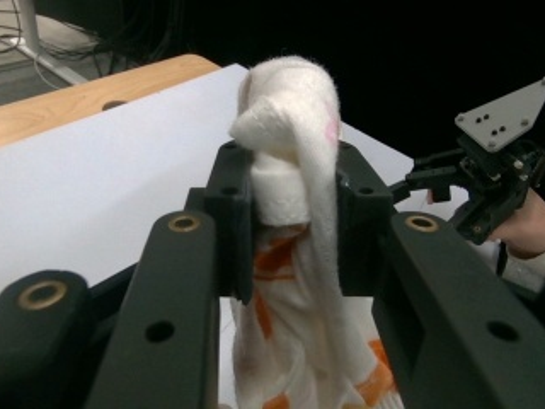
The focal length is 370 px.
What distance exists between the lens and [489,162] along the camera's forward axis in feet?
1.10

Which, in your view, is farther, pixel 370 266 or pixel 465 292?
pixel 370 266

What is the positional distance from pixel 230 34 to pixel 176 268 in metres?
1.48

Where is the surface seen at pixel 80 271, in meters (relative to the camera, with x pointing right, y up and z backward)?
(-0.155, -0.054, -0.290)

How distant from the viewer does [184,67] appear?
657 millimetres

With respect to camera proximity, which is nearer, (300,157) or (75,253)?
(300,157)

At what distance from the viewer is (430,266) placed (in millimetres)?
64

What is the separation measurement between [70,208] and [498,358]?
359 millimetres

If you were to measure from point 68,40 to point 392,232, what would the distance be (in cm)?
228.8

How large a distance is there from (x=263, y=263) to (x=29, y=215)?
0.30 m

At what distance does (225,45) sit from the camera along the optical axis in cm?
141.4

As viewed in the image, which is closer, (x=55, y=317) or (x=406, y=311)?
(x=55, y=317)

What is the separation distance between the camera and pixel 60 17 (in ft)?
5.86

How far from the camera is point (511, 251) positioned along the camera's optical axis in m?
0.39

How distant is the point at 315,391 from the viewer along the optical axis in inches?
4.14

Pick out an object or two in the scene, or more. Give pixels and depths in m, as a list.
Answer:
- cloth (293,154): 0.093 m

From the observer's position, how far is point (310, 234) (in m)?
0.09

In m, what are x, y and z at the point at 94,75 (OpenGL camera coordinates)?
(-0.855, 0.618, -1.722)
